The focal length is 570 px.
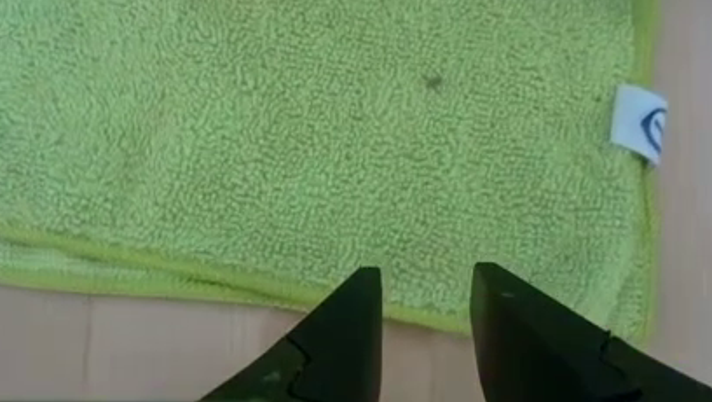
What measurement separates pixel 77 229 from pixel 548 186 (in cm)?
13.2

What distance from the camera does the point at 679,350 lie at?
0.15 m

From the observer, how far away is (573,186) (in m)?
0.16

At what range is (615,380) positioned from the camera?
6.2 cm

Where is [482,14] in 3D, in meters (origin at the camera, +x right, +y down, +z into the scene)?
(0.038, -0.056, 0.170)

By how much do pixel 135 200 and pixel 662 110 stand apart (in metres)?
0.15

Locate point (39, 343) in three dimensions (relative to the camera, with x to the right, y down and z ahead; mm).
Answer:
(-84, 38, 150)

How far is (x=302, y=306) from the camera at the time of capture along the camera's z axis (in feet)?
0.50

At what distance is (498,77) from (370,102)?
0.126 ft

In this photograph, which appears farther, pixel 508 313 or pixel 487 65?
pixel 487 65

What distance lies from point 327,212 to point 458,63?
0.193 ft

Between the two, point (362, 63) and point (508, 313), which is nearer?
point (508, 313)

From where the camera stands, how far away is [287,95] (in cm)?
16.5

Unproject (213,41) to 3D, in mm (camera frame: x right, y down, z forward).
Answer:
(-42, -47, 168)

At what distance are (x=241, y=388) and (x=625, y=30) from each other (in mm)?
159

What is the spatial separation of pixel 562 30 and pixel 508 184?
0.05 meters

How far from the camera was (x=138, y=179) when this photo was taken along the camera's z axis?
0.16 m

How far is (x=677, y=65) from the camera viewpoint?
0.17 m

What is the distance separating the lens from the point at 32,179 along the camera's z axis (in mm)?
158

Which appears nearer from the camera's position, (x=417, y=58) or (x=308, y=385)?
(x=308, y=385)

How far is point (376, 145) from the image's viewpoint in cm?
16.1
